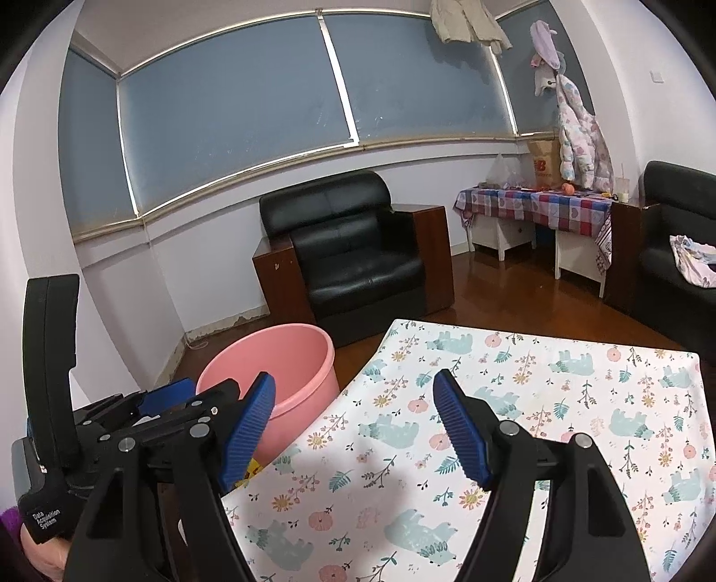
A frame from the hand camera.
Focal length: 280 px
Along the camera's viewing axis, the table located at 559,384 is 24.9 centimetres out.
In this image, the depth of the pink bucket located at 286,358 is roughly 48.6 centimetres.
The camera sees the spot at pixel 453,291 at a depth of 136.9 centimetres.
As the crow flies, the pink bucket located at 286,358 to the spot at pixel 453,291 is 109.9 centimetres.
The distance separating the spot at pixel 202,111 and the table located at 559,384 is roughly 209.3 centimetres.
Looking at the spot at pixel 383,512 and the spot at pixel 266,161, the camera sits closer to the spot at pixel 383,512.
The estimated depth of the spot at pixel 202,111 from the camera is 125.7 centimetres.
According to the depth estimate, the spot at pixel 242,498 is 20.9 centimetres from the camera.
